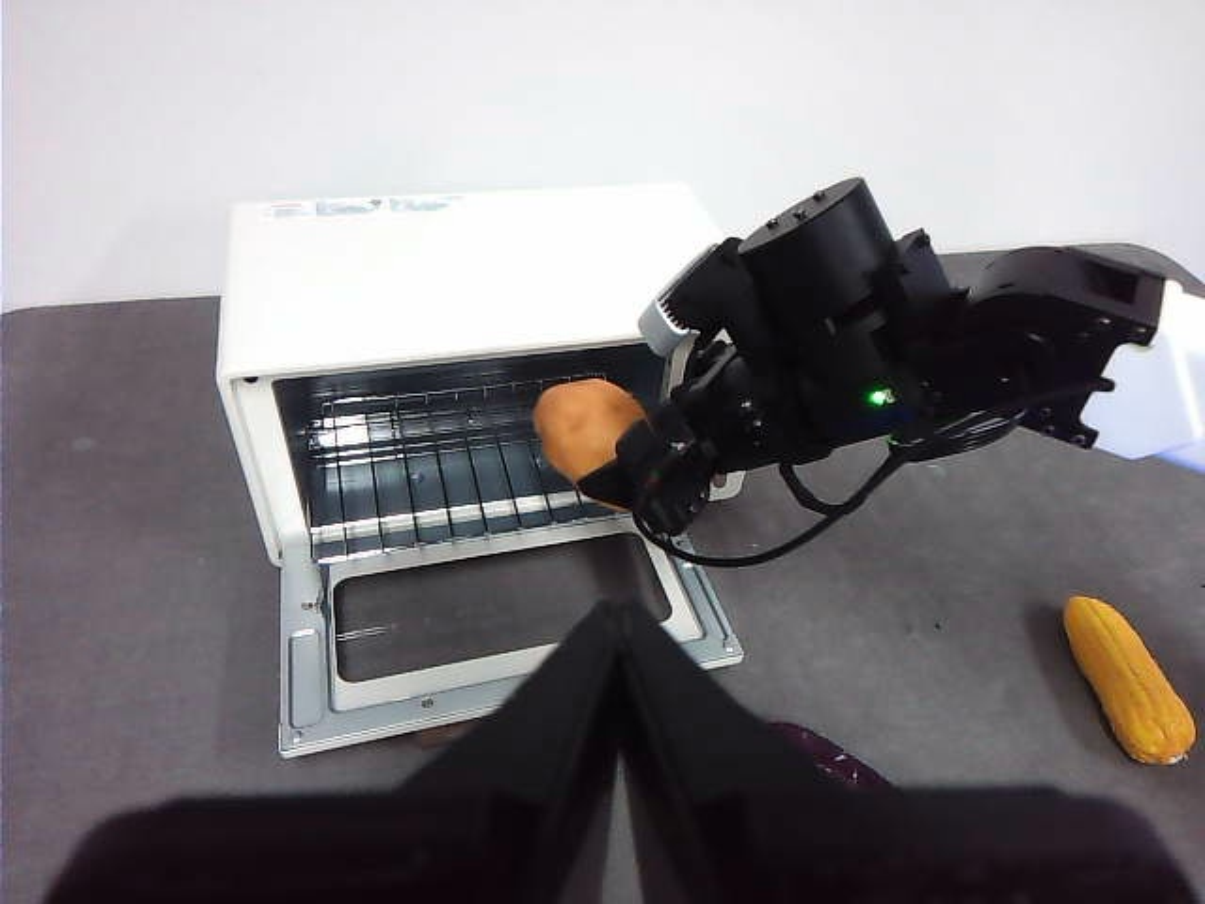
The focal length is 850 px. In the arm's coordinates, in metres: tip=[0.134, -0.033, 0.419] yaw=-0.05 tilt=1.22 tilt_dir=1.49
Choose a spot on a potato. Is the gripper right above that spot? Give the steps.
Potato: pixel (588, 430)
Where the gripper would land: below the image
Offset right in the image ≈ 0.003 m
Offset up in the image ≈ 0.329 m
Image right, in the arm's axes = (cos(yaw), sin(yaw)) = (cos(-0.05), sin(-0.05)) = (0.999, -0.050)
Image up, in the arm's axes = (-sin(yaw), cos(yaw)) = (0.050, 0.999)
Move = offset right × image right + offset up × image up = 0.003 × (0.999, -0.050) + 0.329 × (0.050, 0.999) = (0.019, 0.329) m
Goal = tip + move = (0.134, -0.033) + (0.019, 0.329) = (0.153, 0.296) m
Distance to move = √(0.019² + 0.329²) = 0.330 m
Lined up (within 0.02 m)? 0.330 ≥ 0.02, so no
